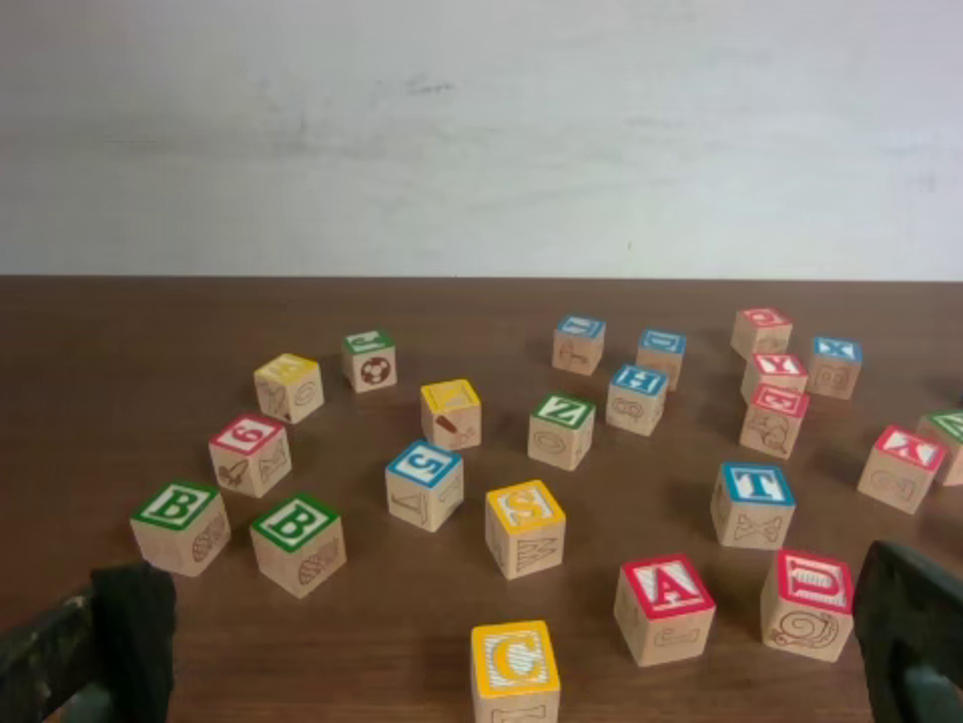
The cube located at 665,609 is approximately 4 centimeters in width.
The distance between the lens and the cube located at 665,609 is 26 centimeters.
